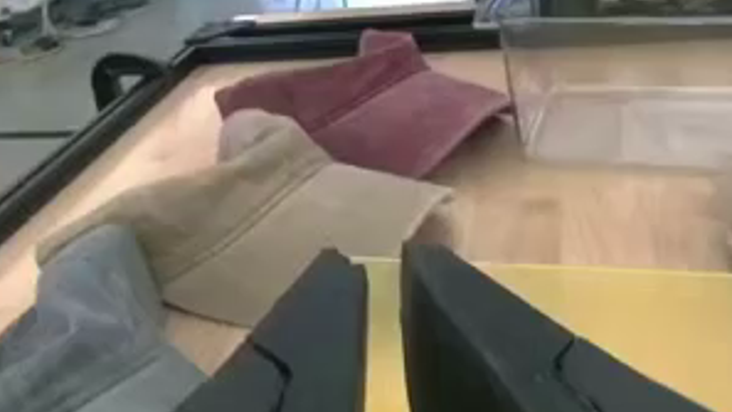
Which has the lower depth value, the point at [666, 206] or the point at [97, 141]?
point at [666, 206]
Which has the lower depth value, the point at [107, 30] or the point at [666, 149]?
point at [666, 149]
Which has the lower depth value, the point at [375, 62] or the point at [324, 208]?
point at [324, 208]
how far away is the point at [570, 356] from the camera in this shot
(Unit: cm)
7.4
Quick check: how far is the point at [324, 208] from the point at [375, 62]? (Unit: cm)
16.8
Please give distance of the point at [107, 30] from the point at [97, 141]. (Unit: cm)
390.7
